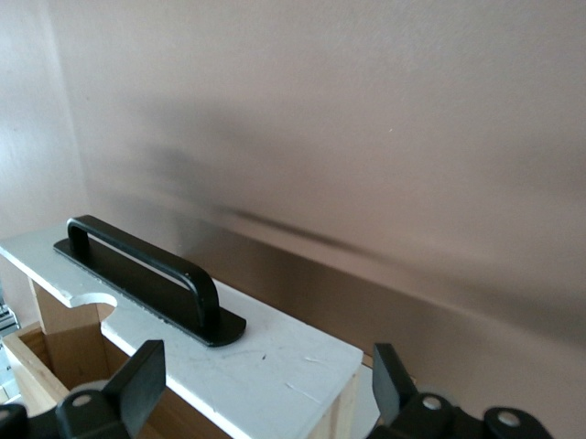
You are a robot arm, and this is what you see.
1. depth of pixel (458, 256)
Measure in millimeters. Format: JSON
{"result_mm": 259}
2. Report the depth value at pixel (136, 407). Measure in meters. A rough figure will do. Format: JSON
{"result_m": 0.12}
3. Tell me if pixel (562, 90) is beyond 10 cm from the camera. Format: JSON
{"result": true}
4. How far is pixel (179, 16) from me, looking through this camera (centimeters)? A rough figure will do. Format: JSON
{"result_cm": 35}
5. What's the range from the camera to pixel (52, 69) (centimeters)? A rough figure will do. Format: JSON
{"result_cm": 53}
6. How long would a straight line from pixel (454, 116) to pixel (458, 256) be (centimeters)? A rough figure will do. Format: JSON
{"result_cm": 10}
